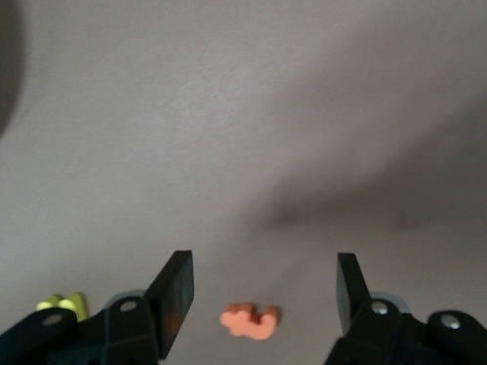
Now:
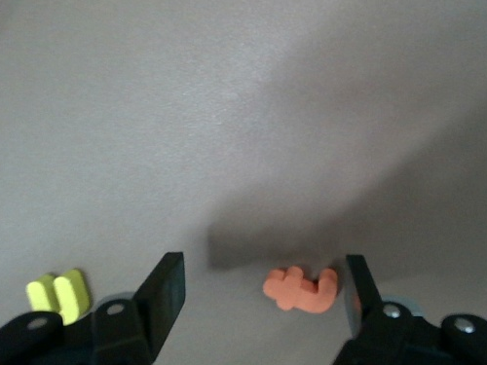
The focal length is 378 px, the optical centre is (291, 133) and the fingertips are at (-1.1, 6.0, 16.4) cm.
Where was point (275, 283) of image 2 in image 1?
[230, 316]
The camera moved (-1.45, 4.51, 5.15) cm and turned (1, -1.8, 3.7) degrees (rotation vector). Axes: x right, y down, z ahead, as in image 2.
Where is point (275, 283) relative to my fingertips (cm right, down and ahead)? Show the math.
Same point in image 1: (230, 316)
Lens distortion: small
With the camera's turn undone = (230, 316) rotated by (-1, 1.8, -3.7) degrees = (254, 327)
Disparity in y = 327 − 283 = 44 px
Pixels from centre = 327 − 133 = 194 px
Depth = (focal length × move down − pixels from centre × move ahead) ÷ disparity = (378 × 4.51 − 194 × 5.15) ÷ 44 = (1704.78 − 999.1) ÷ 44 = 705.68 ÷ 44 = 16.0 cm
Right of the camera = (x − centre x) × depth ÷ focal length = (275 − 291) × 16.0 ÷ 378 = -0.7 cm
Down from the camera = (y − centre y) × depth ÷ focal length = (283 − 133) × 16.0 ÷ 378 = 6.3 cm
From the fingertips = (right, down, depth) − fingertips = (-0.7, 6.3, 16.0) − (-1.1, 6.0, 16.4) = (0.4, 0.3, -0.4) cm
If I closed now, would that point be between the fingertips? yes
